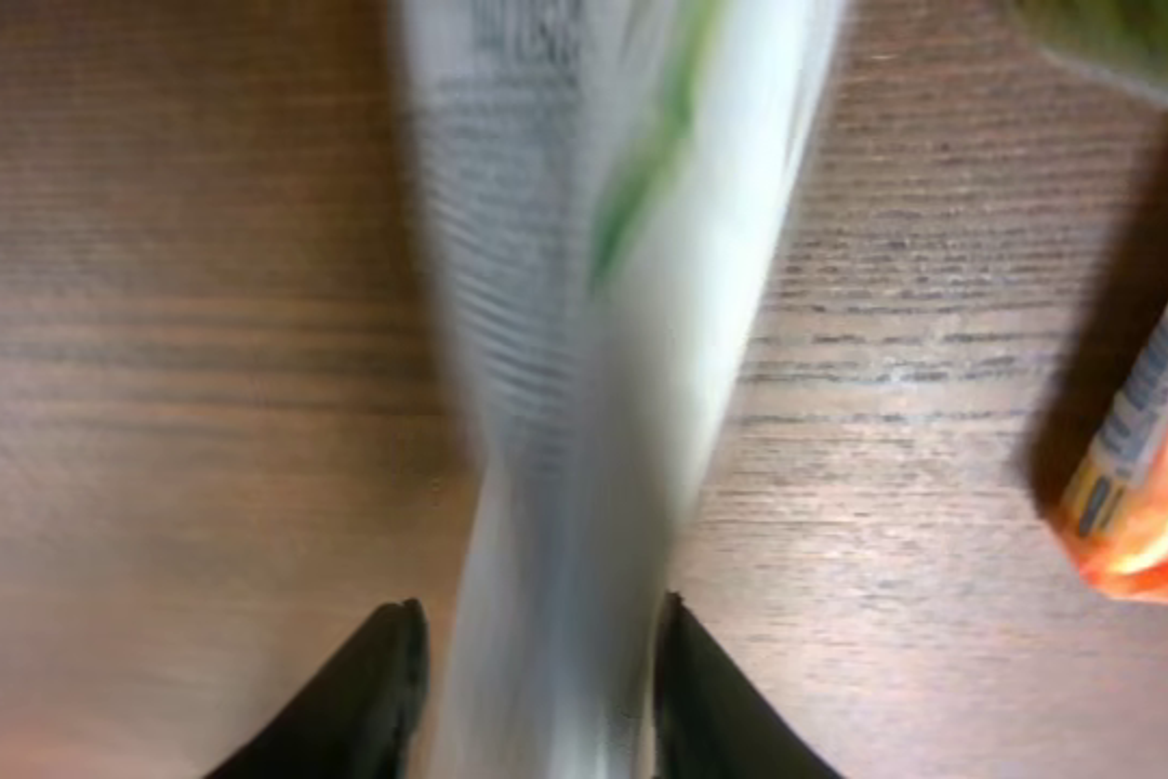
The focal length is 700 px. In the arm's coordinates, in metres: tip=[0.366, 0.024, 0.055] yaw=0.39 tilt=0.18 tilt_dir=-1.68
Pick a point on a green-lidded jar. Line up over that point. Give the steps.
Green-lidded jar: pixel (1143, 42)
Spot straight below the gripper: (544, 409)
Gap right in the picture ≈ 0.085 m
Gap up in the picture ≈ 0.068 m
Picture right, in the arm's axes = (cos(yaw), sin(yaw)) = (cos(0.39), sin(0.39)) = (0.925, 0.380)
Picture up, in the arm's axes = (-sin(yaw), cos(yaw)) = (-0.380, 0.925)
Move = gap right × picture right + gap up × picture up = 0.085 × (0.925, 0.380) + 0.068 × (-0.380, 0.925) = (0.053, 0.095) m
New position = tip + move = (0.366, 0.024) + (0.053, 0.095) = (0.419, 0.119) m
Length of the move = √(0.053² + 0.095²) = 0.109 m
Lined up already (within 0.02 m)? 0.109 ≥ 0.02, so no
